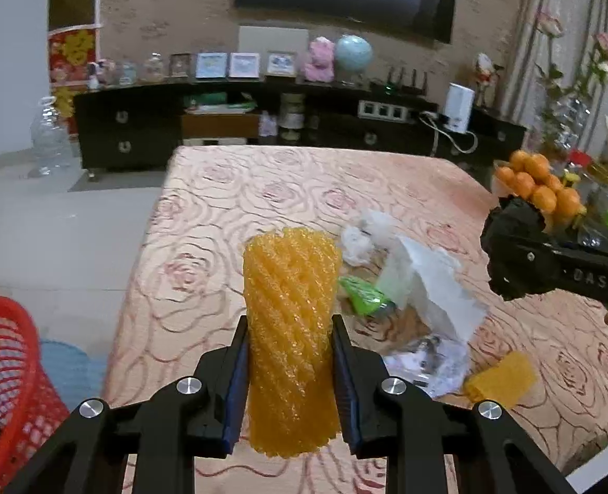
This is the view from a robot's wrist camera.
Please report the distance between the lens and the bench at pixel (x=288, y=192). I'd estimate 499 millimeters.
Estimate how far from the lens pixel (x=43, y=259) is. Estimated at 853 millimeters.
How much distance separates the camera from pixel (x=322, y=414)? Close to 104 millimeters.
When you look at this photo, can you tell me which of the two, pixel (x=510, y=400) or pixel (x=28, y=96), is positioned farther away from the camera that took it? Pixel (x=28, y=96) sits farther back.
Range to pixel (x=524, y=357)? It's 251 millimeters away.
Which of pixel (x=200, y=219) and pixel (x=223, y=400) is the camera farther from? Pixel (x=200, y=219), I'd say.
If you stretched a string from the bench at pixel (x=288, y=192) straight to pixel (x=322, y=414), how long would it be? ~422 millimeters
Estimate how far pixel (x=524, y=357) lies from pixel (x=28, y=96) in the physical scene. Just about 2381 millimeters.
